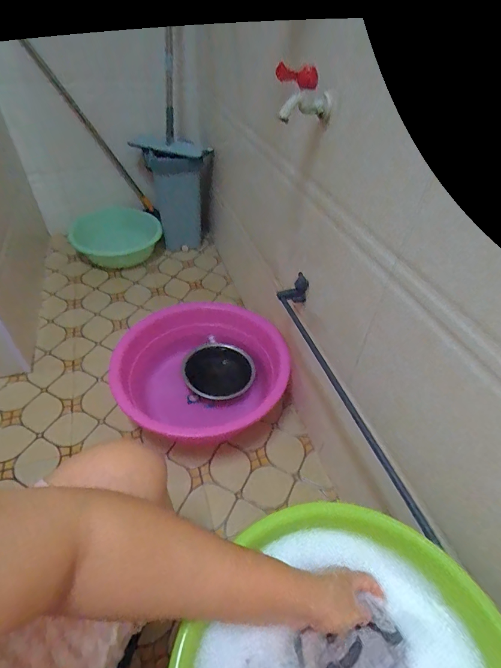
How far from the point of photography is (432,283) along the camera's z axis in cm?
44.8

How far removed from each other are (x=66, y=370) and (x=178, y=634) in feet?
2.99

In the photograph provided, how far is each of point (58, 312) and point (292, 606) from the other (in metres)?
1.17

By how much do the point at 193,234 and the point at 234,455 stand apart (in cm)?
92.8

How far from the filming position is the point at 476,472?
433 millimetres

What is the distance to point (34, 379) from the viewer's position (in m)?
1.03

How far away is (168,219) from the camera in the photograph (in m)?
1.33

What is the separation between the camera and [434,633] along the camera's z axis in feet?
1.24

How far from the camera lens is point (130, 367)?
90.9 cm

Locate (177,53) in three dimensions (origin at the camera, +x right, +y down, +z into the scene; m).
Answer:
(-0.215, -0.823, 1.016)

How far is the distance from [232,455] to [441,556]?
54.1 centimetres

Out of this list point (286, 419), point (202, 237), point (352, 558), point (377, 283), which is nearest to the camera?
point (352, 558)

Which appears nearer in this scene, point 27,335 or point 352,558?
point 352,558

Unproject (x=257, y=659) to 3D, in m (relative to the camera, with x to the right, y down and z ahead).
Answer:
(0.007, 0.323, 0.345)

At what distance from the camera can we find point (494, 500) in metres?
0.42

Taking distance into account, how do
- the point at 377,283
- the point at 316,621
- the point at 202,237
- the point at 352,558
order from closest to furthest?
1. the point at 316,621
2. the point at 352,558
3. the point at 377,283
4. the point at 202,237

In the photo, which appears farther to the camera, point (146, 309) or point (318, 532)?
point (146, 309)

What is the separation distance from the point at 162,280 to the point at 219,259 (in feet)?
0.78

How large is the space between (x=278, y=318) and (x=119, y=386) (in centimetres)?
48.3

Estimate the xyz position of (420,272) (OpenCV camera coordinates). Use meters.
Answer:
(0.227, -0.082, 0.463)

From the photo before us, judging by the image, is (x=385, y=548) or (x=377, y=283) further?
(x=377, y=283)

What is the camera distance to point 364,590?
15.78 inches

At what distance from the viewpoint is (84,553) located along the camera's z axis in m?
0.28
